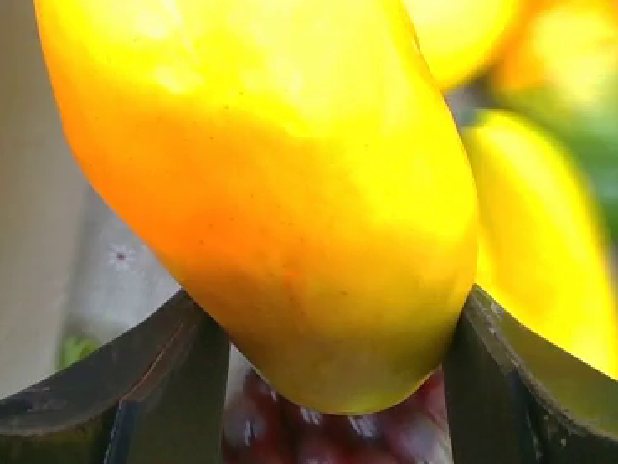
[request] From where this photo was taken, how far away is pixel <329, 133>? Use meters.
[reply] About 0.086 m
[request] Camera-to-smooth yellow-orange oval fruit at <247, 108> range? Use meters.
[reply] About 0.082 m
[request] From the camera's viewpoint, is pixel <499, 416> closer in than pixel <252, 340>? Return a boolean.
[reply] True
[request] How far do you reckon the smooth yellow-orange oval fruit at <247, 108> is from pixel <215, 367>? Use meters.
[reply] About 0.054 m
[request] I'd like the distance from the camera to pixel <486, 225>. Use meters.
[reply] About 0.228 m
